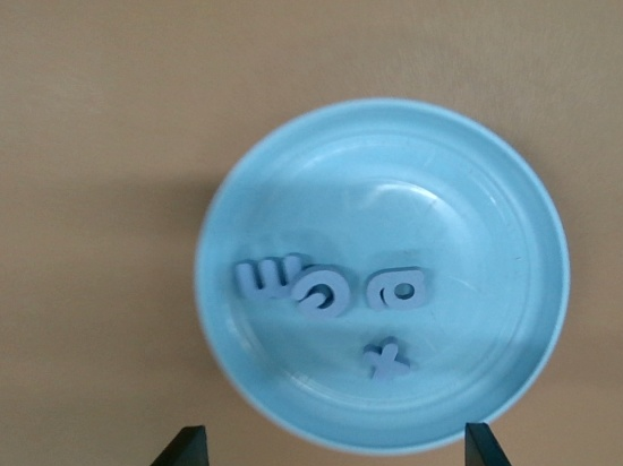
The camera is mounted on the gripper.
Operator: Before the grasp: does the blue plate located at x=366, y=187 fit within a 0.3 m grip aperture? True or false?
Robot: True.
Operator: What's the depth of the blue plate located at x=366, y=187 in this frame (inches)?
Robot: The blue plate located at x=366, y=187 sits about 9.4 in away.
